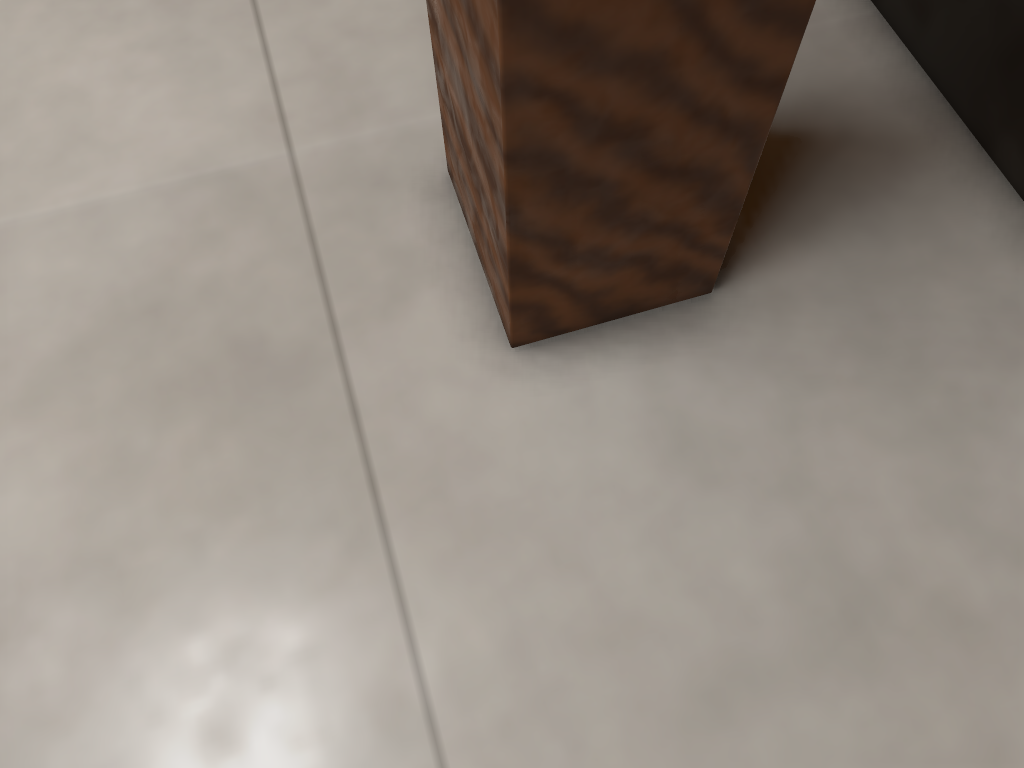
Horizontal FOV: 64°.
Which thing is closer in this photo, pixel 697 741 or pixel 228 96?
pixel 697 741

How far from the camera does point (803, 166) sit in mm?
679

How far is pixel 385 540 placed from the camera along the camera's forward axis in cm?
54.1

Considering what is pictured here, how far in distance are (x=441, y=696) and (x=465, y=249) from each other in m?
0.33

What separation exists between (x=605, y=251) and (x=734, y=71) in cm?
14.2

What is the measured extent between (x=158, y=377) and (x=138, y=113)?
270mm

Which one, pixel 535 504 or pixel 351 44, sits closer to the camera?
pixel 535 504

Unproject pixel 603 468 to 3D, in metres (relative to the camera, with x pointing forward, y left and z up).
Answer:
(0.561, -0.062, -0.058)

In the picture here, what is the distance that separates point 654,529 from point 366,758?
0.23 metres

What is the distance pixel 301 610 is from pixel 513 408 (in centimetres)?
19.5

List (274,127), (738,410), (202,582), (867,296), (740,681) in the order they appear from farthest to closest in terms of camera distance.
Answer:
(274,127)
(867,296)
(738,410)
(202,582)
(740,681)

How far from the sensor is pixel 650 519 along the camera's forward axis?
1.784ft

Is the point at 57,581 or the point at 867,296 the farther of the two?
the point at 867,296

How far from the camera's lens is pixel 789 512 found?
0.54m

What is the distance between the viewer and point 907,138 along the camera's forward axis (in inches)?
27.19

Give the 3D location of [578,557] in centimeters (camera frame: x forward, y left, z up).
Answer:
(53.3, -4.3, -11.3)

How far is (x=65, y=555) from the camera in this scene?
54.0 centimetres

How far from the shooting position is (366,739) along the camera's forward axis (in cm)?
48.6

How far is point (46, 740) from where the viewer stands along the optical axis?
48.9 centimetres

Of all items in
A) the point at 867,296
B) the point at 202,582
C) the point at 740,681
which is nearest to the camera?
the point at 740,681

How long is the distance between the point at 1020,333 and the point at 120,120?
2.456 feet

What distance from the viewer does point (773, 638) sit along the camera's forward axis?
508mm

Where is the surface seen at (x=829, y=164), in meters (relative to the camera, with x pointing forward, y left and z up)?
(0.679, -0.262, 0.181)
